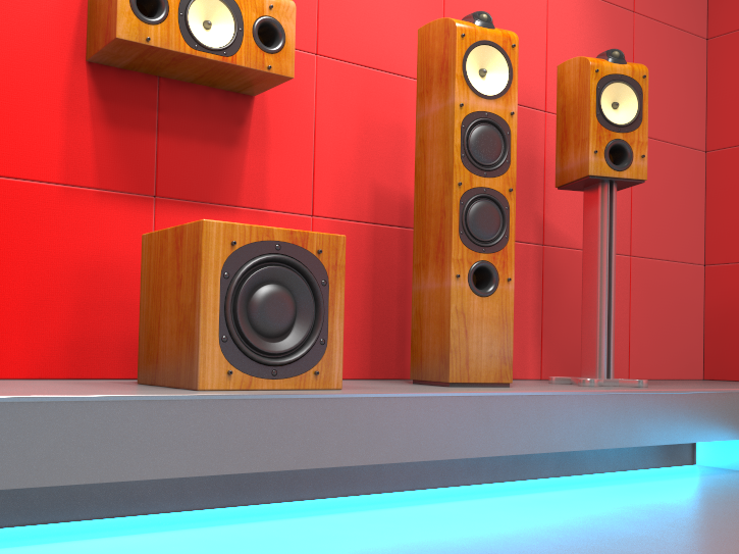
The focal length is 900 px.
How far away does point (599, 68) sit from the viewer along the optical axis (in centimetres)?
279

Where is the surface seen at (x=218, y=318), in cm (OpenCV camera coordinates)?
(-32, 9, 192)

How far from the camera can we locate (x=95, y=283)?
2395 mm

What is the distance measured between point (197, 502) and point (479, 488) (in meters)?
0.75

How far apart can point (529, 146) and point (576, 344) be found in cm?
77

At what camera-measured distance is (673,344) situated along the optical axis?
3770 mm

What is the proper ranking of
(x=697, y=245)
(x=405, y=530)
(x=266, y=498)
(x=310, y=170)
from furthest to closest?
(x=697, y=245)
(x=310, y=170)
(x=266, y=498)
(x=405, y=530)

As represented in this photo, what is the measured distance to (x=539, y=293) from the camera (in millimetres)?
3331

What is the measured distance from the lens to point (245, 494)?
1.96m

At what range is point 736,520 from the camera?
6.13 feet

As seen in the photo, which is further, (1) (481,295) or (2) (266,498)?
(1) (481,295)

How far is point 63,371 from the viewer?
7.66 feet

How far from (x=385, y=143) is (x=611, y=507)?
4.71ft

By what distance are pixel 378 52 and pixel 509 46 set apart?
0.55 m

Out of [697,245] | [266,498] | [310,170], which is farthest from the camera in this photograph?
[697,245]

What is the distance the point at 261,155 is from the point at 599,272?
43.2 inches

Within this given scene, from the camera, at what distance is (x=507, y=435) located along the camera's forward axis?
2135 mm

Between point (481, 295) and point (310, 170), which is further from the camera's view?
point (310, 170)

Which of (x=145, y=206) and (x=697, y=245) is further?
(x=697, y=245)

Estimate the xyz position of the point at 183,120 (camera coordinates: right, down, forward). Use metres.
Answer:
(-0.52, -0.43, 2.56)

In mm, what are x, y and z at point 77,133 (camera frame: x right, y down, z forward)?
(-756, -372, 2395)

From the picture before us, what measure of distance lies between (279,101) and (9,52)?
2.51 feet

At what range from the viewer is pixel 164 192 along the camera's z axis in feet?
8.27
